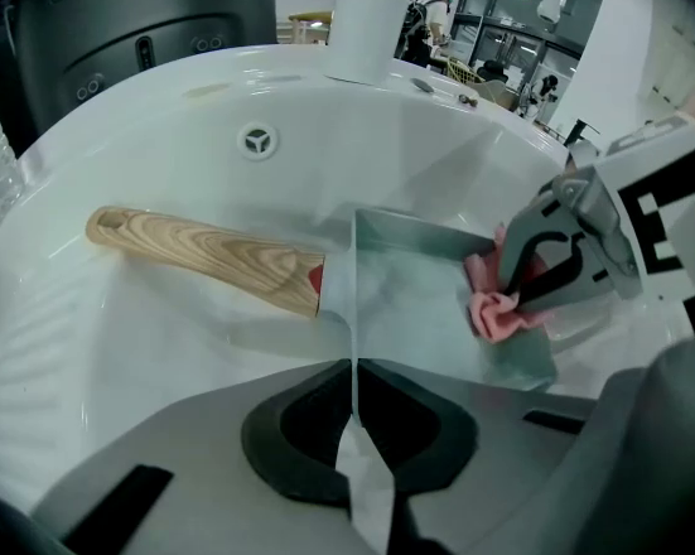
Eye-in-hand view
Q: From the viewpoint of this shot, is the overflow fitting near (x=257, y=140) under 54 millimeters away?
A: no
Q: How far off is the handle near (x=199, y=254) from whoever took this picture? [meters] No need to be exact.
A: 0.08 meters
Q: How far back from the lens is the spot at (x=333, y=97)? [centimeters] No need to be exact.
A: 10 centimeters
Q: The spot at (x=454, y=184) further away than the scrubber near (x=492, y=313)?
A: yes
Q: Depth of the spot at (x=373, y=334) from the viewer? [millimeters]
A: 143 millimeters
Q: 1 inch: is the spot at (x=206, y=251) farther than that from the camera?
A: yes
